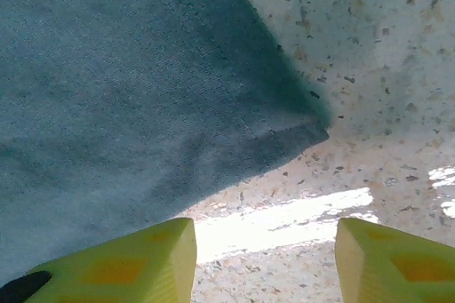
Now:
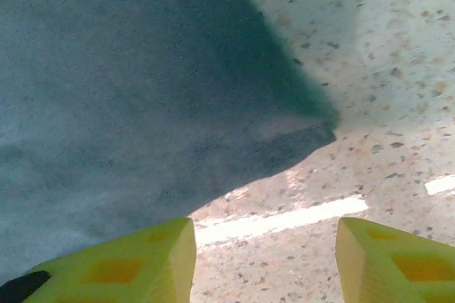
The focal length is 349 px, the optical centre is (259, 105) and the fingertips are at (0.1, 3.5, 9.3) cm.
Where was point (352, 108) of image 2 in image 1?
[367, 141]
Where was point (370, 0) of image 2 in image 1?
[386, 37]
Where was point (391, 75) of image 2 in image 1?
[407, 111]
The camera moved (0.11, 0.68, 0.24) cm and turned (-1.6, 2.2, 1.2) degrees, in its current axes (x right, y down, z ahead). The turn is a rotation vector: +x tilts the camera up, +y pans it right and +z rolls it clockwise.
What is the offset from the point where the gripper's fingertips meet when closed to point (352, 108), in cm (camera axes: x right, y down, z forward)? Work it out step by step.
Same point in image 1: (367, 141)
Lens distortion: small
Corrected for the turn = (367, 141) rotated by (1.6, -2.2, -1.2) degrees = (353, 129)
Shift in y = 129 - 108 = 21 px
Pixels from centre = 129 - 105 = 24 px
Depth = (focal length · move down - pixels from centre · move ahead) / shift = (349 · 0.68 - 24 · 0.24) / 21 = (237.32 - 5.76) / 21 = 231.56 / 21 = 11.0 cm
Right of the camera = (x - centre x) · depth / focal length = (352 - 259) · 11.0 / 349 = 2.9 cm
Down from the camera = (y - centre y) · depth / focal length = (108 - 105) · 11.0 / 349 = 0.1 cm
From the fingertips = (right, down, depth) - fingertips = (2.9, 0.1, 11.0) - (0.1, 3.5, 9.3) = (2.8, -3.4, 1.7) cm
Is that point where the fingertips would close? no
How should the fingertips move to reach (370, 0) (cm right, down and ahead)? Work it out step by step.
Same point in image 1: (386, 37)
Lens distortion: small
Corrected for the turn = (386, 37) rotated by (1.6, -2.2, -1.2) degrees = (370, 25)
Shift in y = 25 - 0 = 25 px
Pixels from centre = 25 - 105 = -80 px
Depth = (focal length · move down - pixels from centre · move ahead) / shift = (349 · 0.68 - (-80) · 0.24) / 25 = (237.32 - (-19.2)) / 25 = 256.52 / 25 = 10.3 cm
Right of the camera = (x - centre x) · depth / focal length = (370 - 259) · 10.3 / 349 = 3.3 cm
Down from the camera = (y - centre y) · depth / focal length = (0 - 105) · 10.3 / 349 = -3.1 cm
From the fingertips = (right, down, depth) - fingertips = (3.3, -3.1, 10.3) - (0.1, 3.5, 9.3) = (3.2, -6.6, 1.0) cm
Is that point where the fingertips would close? no
